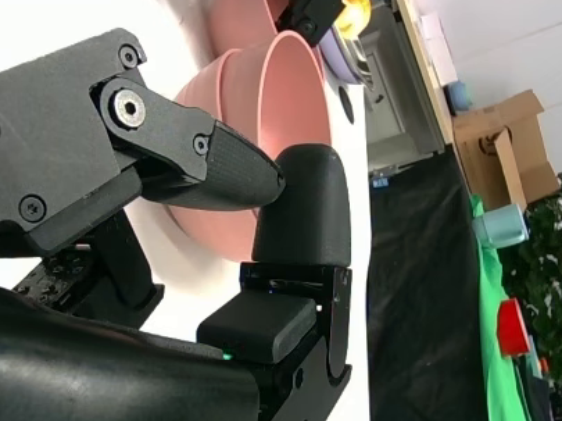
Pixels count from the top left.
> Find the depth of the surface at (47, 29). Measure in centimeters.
~23.5 cm
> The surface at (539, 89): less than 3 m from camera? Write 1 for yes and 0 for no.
1
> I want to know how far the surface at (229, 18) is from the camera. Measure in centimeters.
~38.4 cm
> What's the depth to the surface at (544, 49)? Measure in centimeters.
~201.7 cm
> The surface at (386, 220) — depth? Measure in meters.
~1.075 m
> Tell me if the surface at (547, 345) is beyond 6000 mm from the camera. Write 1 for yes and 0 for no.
0
